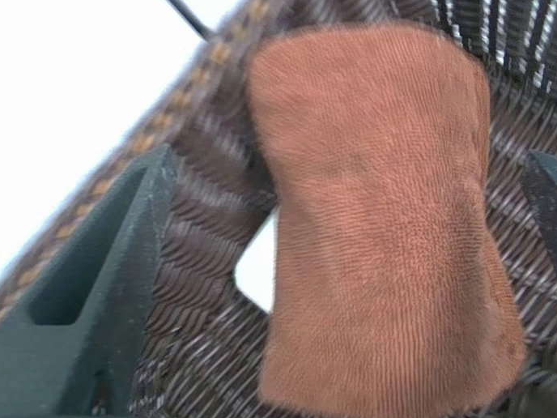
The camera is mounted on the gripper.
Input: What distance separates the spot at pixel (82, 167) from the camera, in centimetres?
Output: 18.8 cm.
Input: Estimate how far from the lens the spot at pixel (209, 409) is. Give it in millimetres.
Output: 261 mm.
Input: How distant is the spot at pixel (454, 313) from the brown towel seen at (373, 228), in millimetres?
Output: 35 mm.
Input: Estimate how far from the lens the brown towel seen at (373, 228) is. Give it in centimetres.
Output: 16.4 cm.
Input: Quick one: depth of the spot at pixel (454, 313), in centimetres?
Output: 15.5 cm.
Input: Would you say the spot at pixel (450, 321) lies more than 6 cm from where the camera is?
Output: Yes.
